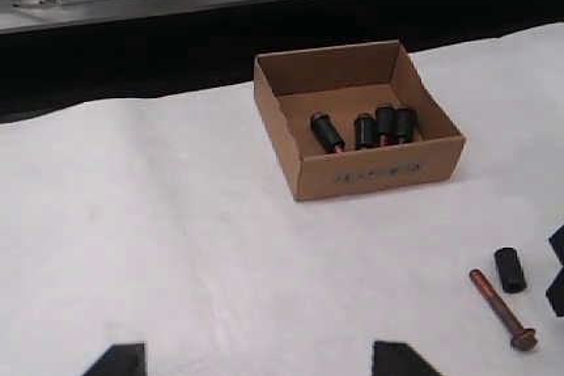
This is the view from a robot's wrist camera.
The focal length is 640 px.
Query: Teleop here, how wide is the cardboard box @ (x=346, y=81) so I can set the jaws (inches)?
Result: I'd put it at 6.3 in.
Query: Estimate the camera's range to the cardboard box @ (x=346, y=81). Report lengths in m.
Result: The depth is 0.672 m.
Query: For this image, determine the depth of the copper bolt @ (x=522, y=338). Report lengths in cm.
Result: Roughly 48.3 cm from the viewpoint.
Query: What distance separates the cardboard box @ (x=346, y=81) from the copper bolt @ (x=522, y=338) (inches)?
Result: Approximately 12.4 in.
